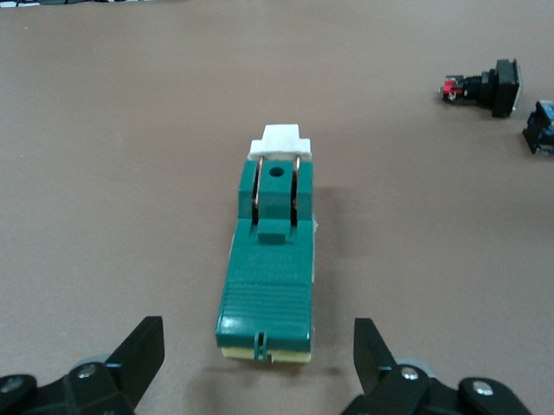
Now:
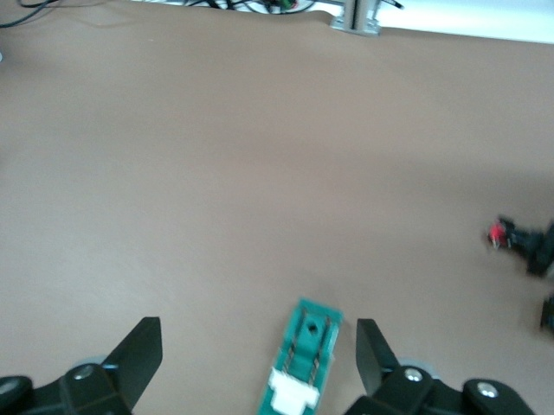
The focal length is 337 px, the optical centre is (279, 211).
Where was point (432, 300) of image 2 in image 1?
[410, 156]
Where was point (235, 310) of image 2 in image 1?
[165, 220]
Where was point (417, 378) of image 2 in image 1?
on the gripper
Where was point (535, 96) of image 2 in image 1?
[431, 13]
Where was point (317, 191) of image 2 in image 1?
[245, 100]
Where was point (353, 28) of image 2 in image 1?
out of view
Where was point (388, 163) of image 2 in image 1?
[316, 69]
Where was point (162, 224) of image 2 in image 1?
[47, 161]
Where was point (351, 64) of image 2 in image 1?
[254, 17]
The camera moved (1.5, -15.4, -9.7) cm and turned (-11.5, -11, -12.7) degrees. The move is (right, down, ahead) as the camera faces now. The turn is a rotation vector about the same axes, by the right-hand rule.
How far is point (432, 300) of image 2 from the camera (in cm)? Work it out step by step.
Same point in image 1: (410, 156)
Lens distortion: small
Without the rotation = (410, 156) rotated by (11.5, 11, 12.7) degrees = (519, 117)
Disparity in y = 117 - 300 = -183 px
Pixels from centre = 117 - 211 = -94 px
Depth = (focal length · move down - pixels from centre · move ahead) / disparity = (337 · (-15.4) - (-94) · (-9.7)) / (-183) = (-5189.8 - 911.8) / (-183) = -6101.6 / (-183) = 33.3 cm
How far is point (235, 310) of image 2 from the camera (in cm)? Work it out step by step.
Same point in image 1: (165, 220)
Lens distortion: small
Without the rotation = (165, 220) rotated by (11.5, 11, 12.7) degrees = (240, 135)
Disparity in y = 135 - 310 = -175 px
Pixels from centre = 135 - 211 = -76 px
Depth = (focal length · move down - pixels from centre · move ahead) / disparity = (337 · (-15.4) - (-76) · (-9.7)) / (-175) = (-5189.8 - 737.2) / (-175) = -5927 / (-175) = 33.9 cm
